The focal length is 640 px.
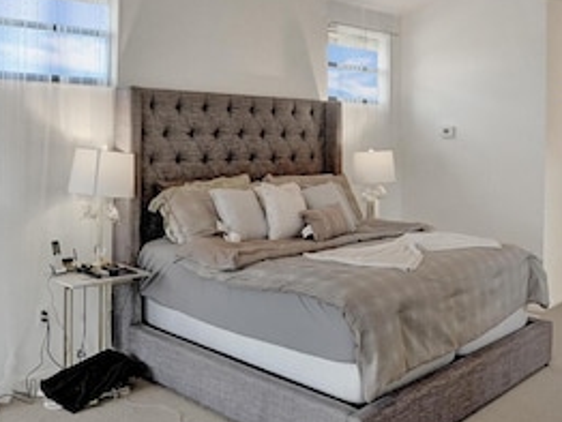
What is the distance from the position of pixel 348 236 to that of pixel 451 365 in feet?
3.71

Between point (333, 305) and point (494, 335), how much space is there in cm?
127

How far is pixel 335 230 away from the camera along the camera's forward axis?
4.11 meters

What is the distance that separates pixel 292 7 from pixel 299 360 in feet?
10.0

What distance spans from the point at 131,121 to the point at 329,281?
1770 mm

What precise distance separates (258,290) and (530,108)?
314 centimetres

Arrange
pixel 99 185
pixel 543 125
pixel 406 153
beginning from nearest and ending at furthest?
pixel 99 185 < pixel 543 125 < pixel 406 153

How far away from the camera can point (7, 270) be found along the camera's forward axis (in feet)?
12.4

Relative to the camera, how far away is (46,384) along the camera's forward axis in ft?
11.9

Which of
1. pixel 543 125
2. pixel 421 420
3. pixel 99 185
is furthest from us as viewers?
pixel 543 125

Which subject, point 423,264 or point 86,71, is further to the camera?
point 86,71

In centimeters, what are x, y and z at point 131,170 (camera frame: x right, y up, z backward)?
(-84, 25, -379)

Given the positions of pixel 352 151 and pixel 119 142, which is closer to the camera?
pixel 119 142

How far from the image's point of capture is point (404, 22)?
19.3 feet

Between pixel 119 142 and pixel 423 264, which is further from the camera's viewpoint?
pixel 119 142

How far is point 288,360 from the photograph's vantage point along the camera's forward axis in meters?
3.04

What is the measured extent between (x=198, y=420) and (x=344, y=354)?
100 cm

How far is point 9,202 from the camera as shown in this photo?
147 inches

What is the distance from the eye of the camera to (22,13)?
3659mm

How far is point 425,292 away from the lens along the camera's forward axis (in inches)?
118

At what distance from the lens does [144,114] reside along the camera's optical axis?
406 cm

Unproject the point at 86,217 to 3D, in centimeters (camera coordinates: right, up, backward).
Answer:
(-112, -2, -395)

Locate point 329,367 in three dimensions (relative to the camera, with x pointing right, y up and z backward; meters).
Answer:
(0.22, -0.66, -2.86)
